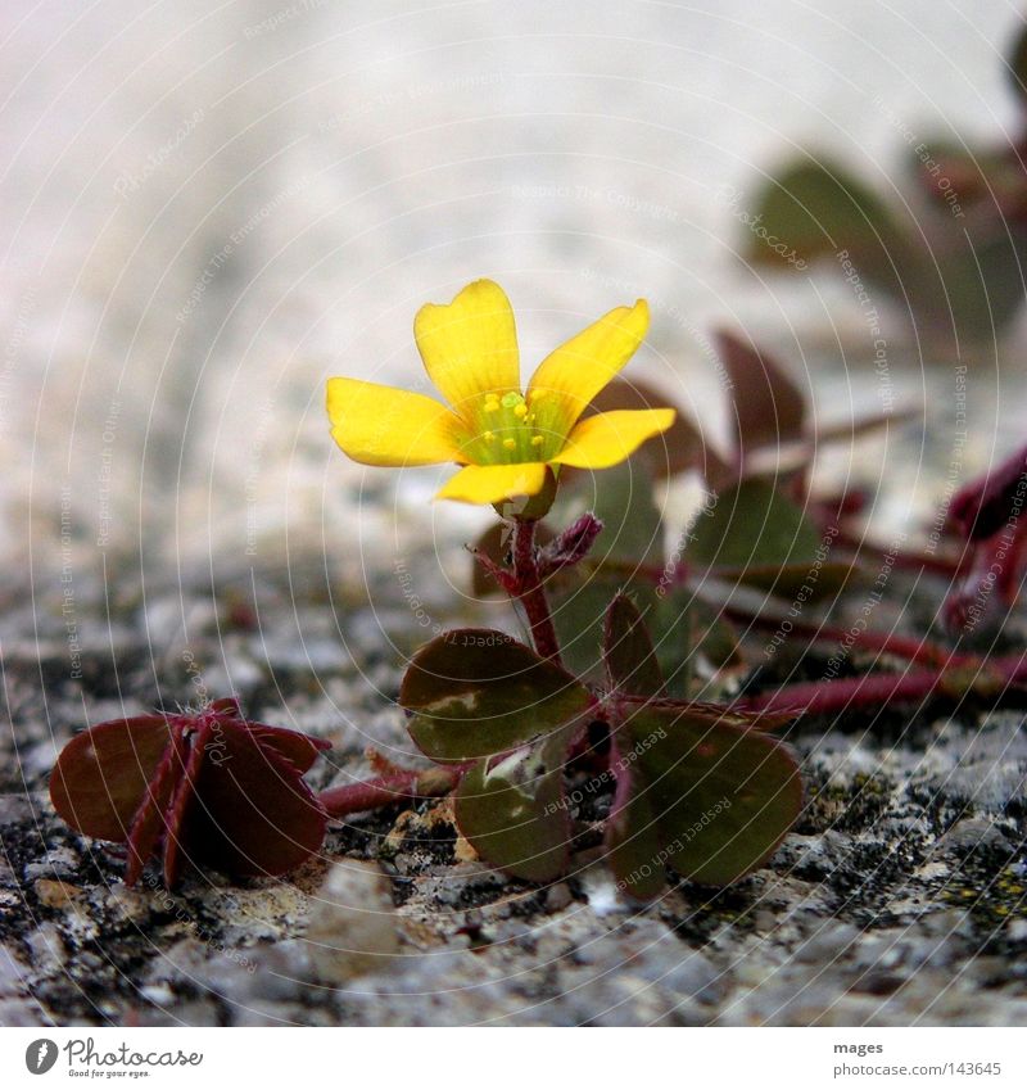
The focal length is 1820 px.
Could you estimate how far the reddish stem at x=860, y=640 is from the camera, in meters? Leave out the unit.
0.075
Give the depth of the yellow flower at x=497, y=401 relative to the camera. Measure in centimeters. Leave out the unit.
6.4
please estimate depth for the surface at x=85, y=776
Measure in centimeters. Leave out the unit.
6.3
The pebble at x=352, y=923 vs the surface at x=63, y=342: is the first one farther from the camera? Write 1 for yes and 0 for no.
0
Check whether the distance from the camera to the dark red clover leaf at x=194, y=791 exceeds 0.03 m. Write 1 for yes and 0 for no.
1
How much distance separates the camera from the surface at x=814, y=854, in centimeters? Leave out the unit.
6.5
